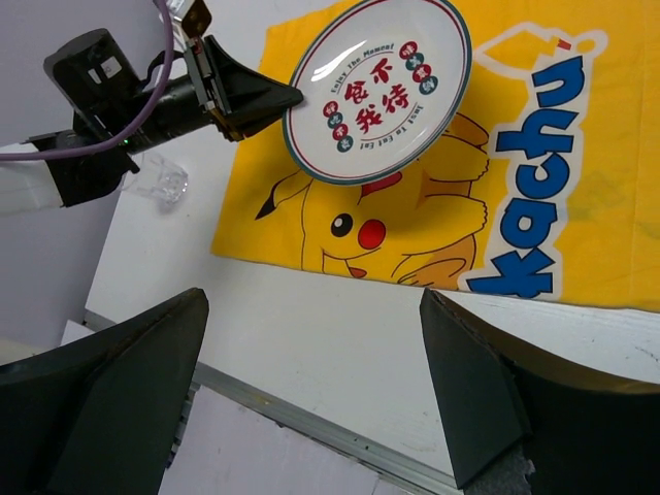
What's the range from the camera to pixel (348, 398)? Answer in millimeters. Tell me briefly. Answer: Relative to the camera, pixel (348, 398) sits at a depth of 431 millimeters.
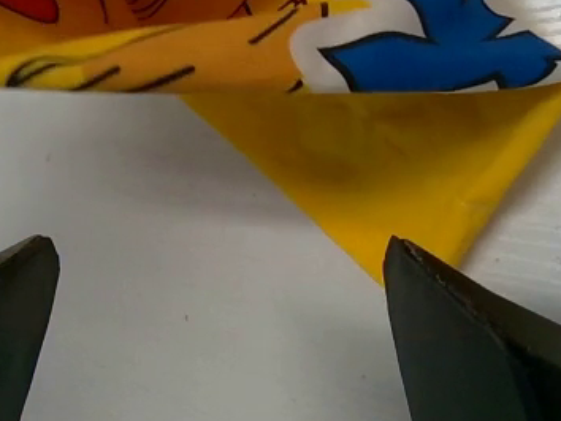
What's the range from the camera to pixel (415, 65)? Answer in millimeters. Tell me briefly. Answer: Relative to the camera, pixel (415, 65) sits at a depth of 159 millimeters.
